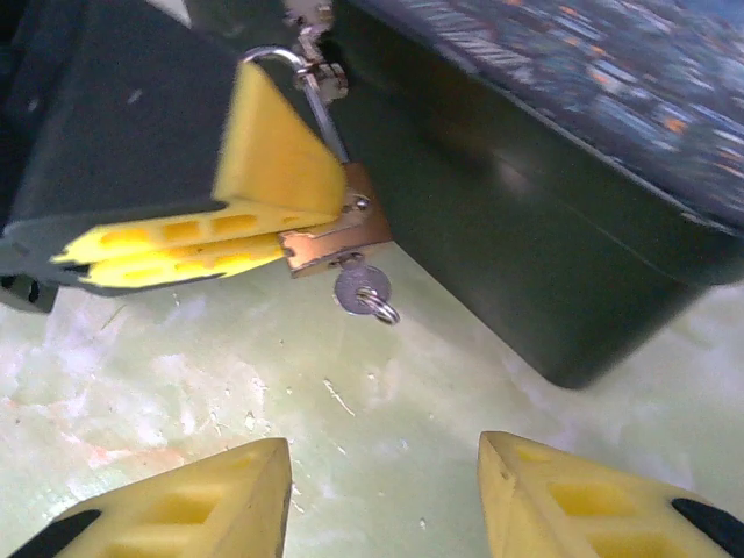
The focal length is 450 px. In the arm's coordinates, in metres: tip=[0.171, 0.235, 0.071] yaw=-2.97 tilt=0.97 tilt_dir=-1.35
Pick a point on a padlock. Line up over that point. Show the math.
Padlock: pixel (363, 215)
Going straight down, the gripper lands at: (400, 488)
Error right in the picture ~ -0.004 m
Error up in the picture ~ 0.062 m
Picture right, in the arm's axes = (cos(yaw), sin(yaw)) = (cos(-2.97), sin(-2.97)) = (-0.985, -0.171)
Picture up, in the arm's axes = (-sin(yaw), cos(yaw)) = (0.171, -0.985)
Move = error right * picture right + error up * picture up = -0.004 * (-0.985, -0.171) + 0.062 * (0.171, -0.985) = (0.015, -0.060) m
New position = tip + move = (0.171, 0.235) + (0.015, -0.060) = (0.186, 0.175) m
Distance to move = sqrt(0.015**2 + (-0.060)**2) = 0.062 m
Lined up before moving (within 0.02 m)? 0.062 >= 0.02, so no
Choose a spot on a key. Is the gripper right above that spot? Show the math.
Key: pixel (360, 286)
Going straight down, the gripper lands at: (400, 488)
Error right in the picture ~ -0.005 m
Error up in the picture ~ 0.042 m
Picture right, in the arm's axes = (cos(yaw), sin(yaw)) = (cos(-2.97), sin(-2.97)) = (-0.985, -0.171)
Picture up, in the arm's axes = (-sin(yaw), cos(yaw)) = (0.171, -0.985)
Move = error right * picture right + error up * picture up = -0.005 * (-0.985, -0.171) + 0.042 * (0.171, -0.985) = (0.012, -0.041) m
New position = tip + move = (0.171, 0.235) + (0.012, -0.041) = (0.183, 0.194) m
Distance to move = sqrt(0.012**2 + (-0.041)**2) = 0.043 m
Lined up (within 0.02 m)? 0.043 >= 0.02, so no
